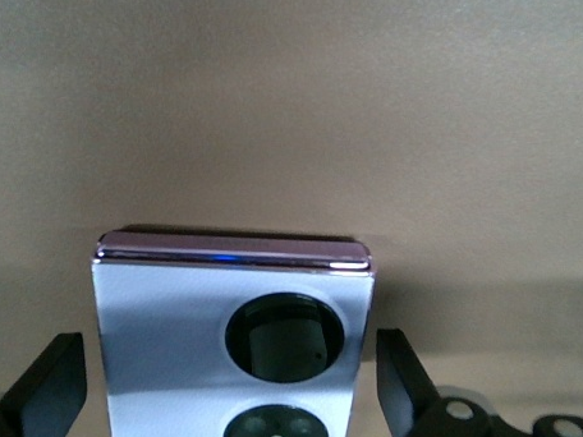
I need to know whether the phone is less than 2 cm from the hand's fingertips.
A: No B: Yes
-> A
